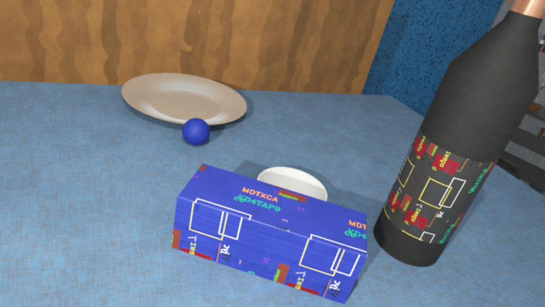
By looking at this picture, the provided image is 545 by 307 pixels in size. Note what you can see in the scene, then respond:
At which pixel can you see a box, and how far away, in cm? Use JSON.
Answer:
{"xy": [271, 232], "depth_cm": 36.9}

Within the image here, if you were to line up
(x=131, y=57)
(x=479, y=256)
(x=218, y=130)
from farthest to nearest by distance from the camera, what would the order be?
(x=131, y=57) → (x=218, y=130) → (x=479, y=256)

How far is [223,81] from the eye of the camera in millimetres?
954

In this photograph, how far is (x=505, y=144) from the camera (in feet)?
1.282

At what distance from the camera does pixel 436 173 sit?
411 millimetres

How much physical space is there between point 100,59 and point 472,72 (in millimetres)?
719

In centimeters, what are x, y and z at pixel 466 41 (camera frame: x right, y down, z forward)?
(104.3, -60.2, 203.9)

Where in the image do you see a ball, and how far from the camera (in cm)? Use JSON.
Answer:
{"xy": [196, 131], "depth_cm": 57.0}

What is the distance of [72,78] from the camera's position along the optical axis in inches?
31.54

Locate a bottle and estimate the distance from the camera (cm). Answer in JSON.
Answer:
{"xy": [462, 137], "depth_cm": 38.5}

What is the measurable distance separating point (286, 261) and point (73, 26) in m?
0.656

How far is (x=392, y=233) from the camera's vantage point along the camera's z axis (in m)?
0.467

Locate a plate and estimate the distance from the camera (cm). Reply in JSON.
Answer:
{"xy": [183, 98], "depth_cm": 72.8}

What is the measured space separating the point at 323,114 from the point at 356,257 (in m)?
0.501

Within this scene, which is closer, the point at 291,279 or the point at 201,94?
the point at 291,279

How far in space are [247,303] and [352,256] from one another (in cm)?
11.1

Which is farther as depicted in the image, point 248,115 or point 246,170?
point 248,115

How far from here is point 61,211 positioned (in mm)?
417

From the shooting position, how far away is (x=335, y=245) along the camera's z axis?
362 mm

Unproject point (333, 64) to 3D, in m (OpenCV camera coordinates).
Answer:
(0.172, -0.251, 1.069)

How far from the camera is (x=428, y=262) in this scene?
46.8 cm
